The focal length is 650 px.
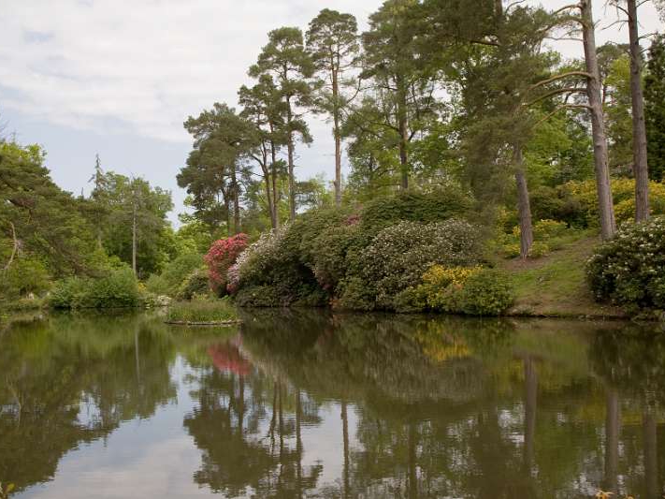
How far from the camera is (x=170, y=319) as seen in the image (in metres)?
25.4

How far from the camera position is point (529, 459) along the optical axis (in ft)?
19.3

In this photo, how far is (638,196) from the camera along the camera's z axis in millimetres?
18478

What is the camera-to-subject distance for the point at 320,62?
3559 cm

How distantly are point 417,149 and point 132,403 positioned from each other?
21381 mm

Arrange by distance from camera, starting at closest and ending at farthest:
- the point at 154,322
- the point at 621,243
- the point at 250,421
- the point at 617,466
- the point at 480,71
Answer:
the point at 617,466, the point at 250,421, the point at 621,243, the point at 480,71, the point at 154,322

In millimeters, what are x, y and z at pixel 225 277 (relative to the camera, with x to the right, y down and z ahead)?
(-6305, 1659, 38161)

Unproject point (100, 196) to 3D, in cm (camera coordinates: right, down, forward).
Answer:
(-2292, -527, 6377)

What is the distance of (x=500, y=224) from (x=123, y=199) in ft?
142

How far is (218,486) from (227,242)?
110 feet

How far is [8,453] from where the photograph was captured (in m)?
6.98

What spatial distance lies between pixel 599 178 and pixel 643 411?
12.3 metres

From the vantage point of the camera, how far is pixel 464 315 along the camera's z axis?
2167cm

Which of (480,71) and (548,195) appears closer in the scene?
(480,71)

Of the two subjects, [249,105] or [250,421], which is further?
[249,105]

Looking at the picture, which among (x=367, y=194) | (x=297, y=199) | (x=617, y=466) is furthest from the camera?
(x=297, y=199)

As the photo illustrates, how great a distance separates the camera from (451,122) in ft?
89.6

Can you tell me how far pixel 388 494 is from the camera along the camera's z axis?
5304mm

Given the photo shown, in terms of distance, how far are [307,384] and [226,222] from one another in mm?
44030

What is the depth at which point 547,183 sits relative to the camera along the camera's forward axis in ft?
116

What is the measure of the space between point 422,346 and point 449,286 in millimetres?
7941

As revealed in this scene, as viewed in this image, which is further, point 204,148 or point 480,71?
point 204,148

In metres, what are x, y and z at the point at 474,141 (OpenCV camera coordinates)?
(4.00, -3.03, 18.15)
